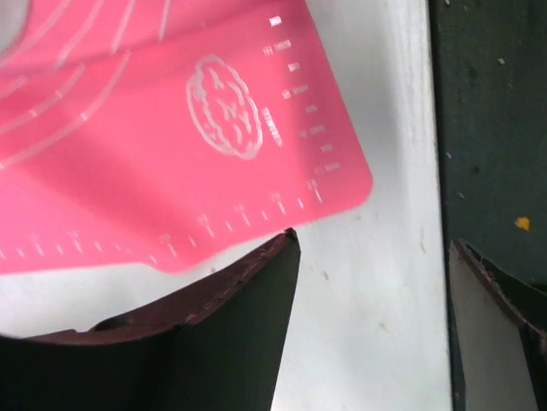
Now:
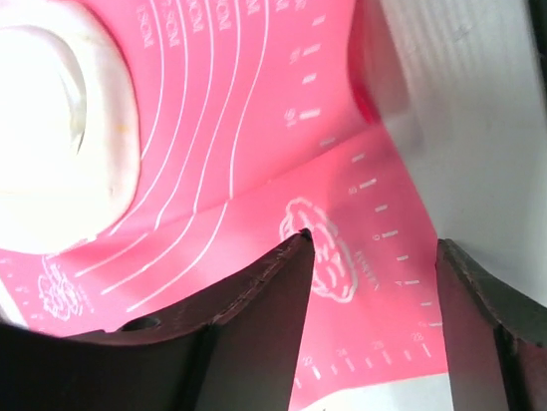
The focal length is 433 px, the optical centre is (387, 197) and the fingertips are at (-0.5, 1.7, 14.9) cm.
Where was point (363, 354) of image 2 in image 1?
[259, 208]
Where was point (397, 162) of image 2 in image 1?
[311, 30]
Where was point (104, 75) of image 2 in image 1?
out of view
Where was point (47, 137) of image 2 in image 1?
out of view
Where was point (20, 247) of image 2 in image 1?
out of view
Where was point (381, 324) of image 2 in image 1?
[280, 177]
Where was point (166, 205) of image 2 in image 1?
[75, 41]
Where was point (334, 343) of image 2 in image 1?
[231, 199]
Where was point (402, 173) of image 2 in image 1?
[315, 40]
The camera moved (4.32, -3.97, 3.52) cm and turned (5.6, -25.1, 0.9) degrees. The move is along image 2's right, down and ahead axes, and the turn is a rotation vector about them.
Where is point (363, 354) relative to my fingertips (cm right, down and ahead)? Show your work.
Same point in image 1: (259, 208)
Lens distortion: small
With the camera's turn undone = (259, 208) rotated by (-5.6, 25.1, -0.9) degrees = (453, 251)
Disparity in y = 251 − 354 = -103 px
Pixels from centre = 251 − 197 = 54 px
Depth = (focal length × move down − pixels from centre × move ahead) / disparity = (433 × (-3.97) − 54 × 3.52) / (-103) = (-1719.01 − 190.08) / (-103) = -1909.09 / (-103) = 18.5 cm
Right of the camera = (x − centre x) × depth / focal length = (363 − 387) × 18.5 / 433 = -1.0 cm
Down from the camera = (y − centre y) × depth / focal length = (354 − 197) × 18.5 / 433 = 6.7 cm
Offset = (right, down, depth) − fingertips = (-1.0, 6.7, 18.5) − (-0.5, 1.7, 14.9) = (-0.5, 5.0, 3.6) cm
Would the fingertips close on that exact spot? no
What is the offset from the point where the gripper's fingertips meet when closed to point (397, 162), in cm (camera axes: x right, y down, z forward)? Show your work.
Same point in image 1: (311, 30)
Lens distortion: small
With the camera's turn undone = (311, 30) rotated by (-5.6, 25.1, -0.9) degrees = (501, 75)
Disparity in x = 501 − 397 = 104 px
Pixels from centre = 501 − 387 = 114 px
Depth = (focal length × move right − pixels from centre × move ahead) / disparity = (433 × 4.32 − 114 × 3.52) / 104 = (1870.56 − 401.28) / 104 = 1469.28 / 104 = 14.1 cm
Right of the camera = (x − centre x) × depth / focal length = (397 − 387) × 14.1 / 433 = 0.3 cm
Down from the camera = (y − centre y) × depth / focal length = (162 − 197) × 14.1 / 433 = -1.1 cm
Offset = (right, down, depth) − fingertips = (0.3, -1.1, 14.1) − (-0.5, 1.7, 14.9) = (0.8, -2.8, -0.8) cm
Would the fingertips close on that exact spot? no
